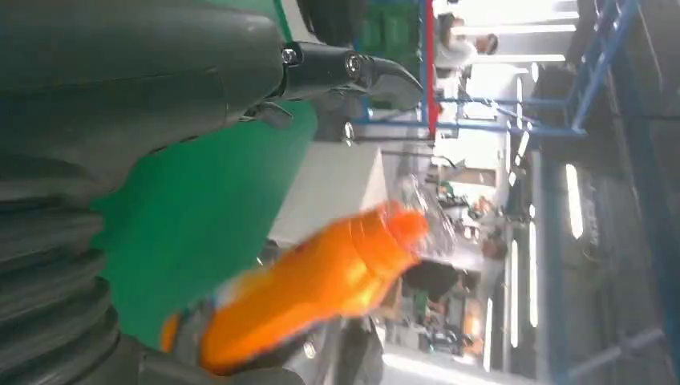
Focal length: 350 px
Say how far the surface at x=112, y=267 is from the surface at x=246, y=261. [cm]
Just about 31.2 cm.
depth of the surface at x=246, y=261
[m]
It's 0.683 m away.
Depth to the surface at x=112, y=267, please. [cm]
About 38.3 cm from the camera.
